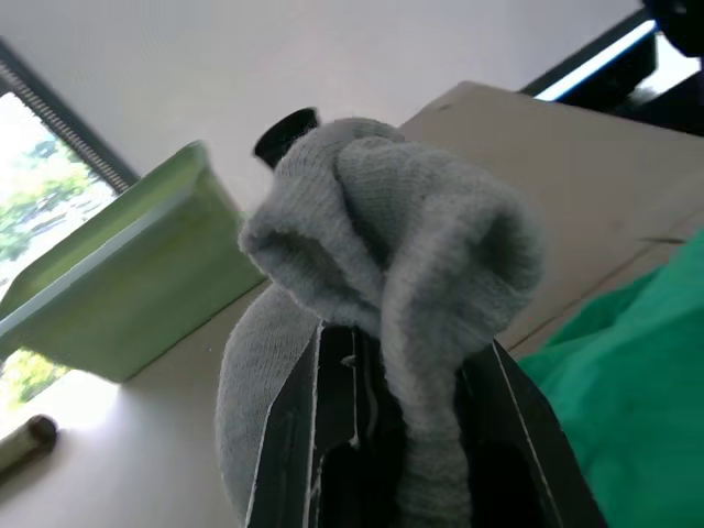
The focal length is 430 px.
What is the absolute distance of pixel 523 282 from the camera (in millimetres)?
62

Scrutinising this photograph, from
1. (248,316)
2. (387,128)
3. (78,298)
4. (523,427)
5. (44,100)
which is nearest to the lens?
(523,427)

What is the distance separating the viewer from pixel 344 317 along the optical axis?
0.221 feet

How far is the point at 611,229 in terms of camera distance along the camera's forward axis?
26.8 cm

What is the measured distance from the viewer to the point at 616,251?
0.839 feet

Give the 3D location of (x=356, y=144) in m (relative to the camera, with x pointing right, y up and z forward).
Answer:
(0.001, 0.019, 0.071)

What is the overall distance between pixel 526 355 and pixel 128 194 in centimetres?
43.8

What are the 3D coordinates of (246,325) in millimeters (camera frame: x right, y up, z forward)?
(-28, -17, 115)

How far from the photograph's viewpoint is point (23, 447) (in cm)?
43.2

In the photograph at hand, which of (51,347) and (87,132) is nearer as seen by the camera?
(51,347)

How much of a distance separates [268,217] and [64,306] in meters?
0.393

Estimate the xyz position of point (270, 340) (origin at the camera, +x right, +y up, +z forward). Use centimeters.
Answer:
(-2.1, -2.0, 11.0)

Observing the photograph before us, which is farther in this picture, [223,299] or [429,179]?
[223,299]

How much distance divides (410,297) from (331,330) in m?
0.019

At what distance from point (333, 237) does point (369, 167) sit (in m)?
0.012

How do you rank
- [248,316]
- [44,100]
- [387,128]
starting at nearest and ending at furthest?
[387,128], [248,316], [44,100]

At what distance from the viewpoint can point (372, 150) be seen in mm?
67

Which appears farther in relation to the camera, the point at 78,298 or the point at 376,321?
the point at 78,298

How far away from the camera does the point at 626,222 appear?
0.867 feet

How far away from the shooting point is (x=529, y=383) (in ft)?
0.213

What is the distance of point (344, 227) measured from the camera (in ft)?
0.206

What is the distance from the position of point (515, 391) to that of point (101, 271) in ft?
1.281

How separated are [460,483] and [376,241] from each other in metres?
0.035
